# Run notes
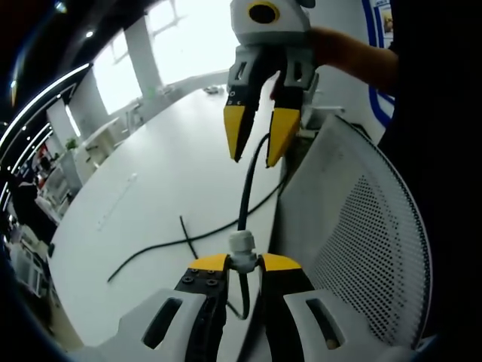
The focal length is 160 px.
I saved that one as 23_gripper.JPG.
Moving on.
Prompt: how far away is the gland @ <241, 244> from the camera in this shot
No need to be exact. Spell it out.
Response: twelve centimetres

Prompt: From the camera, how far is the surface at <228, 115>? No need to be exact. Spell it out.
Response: thirteen centimetres

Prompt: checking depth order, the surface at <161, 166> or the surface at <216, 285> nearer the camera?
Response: the surface at <216, 285>

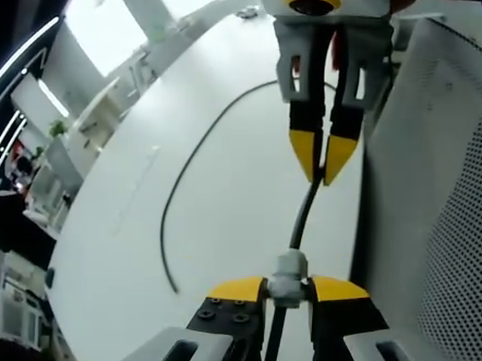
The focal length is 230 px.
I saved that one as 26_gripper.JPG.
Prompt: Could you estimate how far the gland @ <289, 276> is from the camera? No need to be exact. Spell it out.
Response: eleven centimetres

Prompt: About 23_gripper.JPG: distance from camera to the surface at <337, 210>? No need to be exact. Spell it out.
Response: eighteen centimetres

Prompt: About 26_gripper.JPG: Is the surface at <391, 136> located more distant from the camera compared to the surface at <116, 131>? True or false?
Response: false

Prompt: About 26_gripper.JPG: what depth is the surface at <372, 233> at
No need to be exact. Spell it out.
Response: twenty-seven centimetres

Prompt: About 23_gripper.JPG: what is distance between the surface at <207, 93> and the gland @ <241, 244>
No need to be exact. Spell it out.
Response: one hundred sixty-six centimetres

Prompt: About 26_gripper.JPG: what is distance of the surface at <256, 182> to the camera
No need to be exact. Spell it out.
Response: forty-one centimetres

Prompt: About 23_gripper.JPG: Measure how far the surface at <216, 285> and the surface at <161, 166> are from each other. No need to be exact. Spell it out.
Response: sixty-one centimetres

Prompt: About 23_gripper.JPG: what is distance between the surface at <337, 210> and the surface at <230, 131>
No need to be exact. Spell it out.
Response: sixteen centimetres

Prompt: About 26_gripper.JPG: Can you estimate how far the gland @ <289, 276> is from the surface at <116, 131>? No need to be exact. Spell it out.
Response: one hundred twenty-six centimetres

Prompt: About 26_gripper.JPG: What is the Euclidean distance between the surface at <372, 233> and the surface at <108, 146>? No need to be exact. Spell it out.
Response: one hundred seventeen centimetres

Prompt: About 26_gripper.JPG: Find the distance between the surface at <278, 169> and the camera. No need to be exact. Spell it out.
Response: forty centimetres

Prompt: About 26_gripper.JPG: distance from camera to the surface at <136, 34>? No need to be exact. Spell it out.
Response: two hundred fifty-five centimetres

